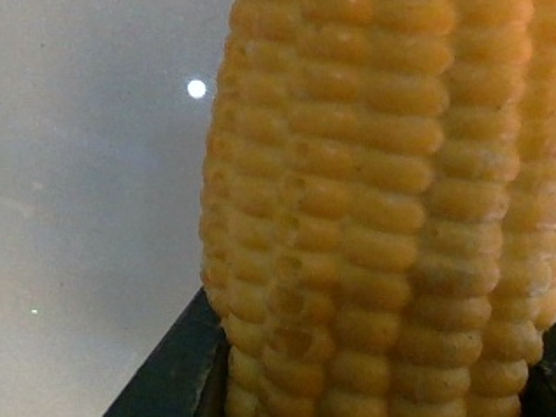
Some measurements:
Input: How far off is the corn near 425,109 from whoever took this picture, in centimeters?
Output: 6.4 centimeters from the camera.
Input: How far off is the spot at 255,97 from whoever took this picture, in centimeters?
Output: It's 7.3 centimeters away.
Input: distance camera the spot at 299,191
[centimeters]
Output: Somewhere near 7.0 centimeters.
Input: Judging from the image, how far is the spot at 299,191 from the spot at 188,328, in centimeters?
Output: I'd say 2.3 centimeters.
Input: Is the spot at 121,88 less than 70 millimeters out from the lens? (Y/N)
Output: N
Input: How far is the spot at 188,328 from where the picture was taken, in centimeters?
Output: 8.2 centimeters, roughly.
